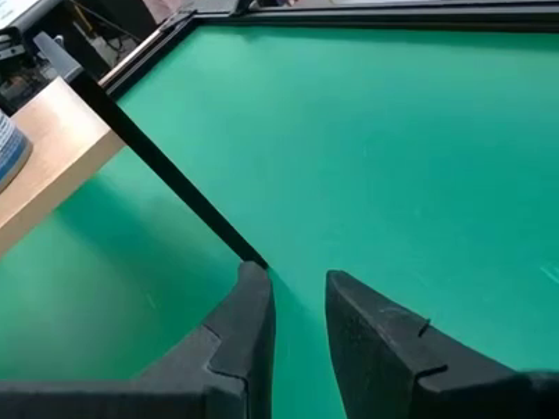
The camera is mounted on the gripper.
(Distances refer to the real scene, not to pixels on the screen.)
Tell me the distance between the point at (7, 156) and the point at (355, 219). 225 mm.
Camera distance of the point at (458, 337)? 228 mm.
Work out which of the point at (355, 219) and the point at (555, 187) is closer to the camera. The point at (555, 187).
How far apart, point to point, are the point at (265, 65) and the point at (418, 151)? 286 mm.
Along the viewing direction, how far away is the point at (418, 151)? 328 mm.
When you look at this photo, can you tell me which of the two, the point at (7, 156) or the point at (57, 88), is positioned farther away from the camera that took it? The point at (57, 88).
